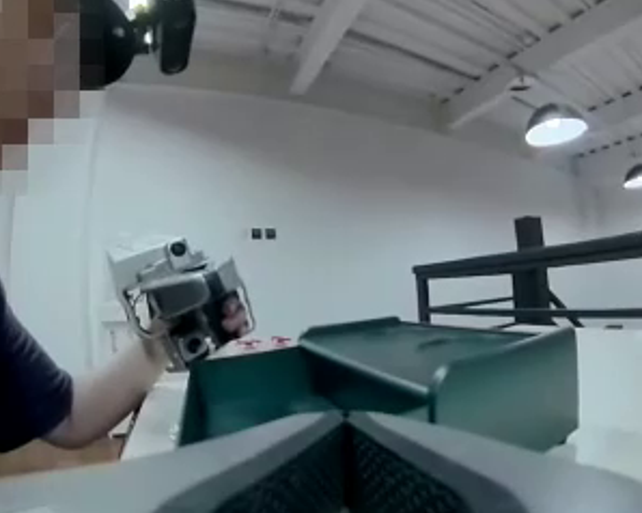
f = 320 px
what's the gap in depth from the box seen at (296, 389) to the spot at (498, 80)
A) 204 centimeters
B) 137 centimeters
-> A)
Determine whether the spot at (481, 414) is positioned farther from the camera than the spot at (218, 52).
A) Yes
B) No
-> B)
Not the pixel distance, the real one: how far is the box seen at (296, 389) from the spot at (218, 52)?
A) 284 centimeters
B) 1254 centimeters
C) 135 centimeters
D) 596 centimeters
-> A)
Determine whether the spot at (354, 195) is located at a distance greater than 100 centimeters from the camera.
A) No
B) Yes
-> B)
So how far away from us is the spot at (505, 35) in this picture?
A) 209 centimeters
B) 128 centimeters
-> A)
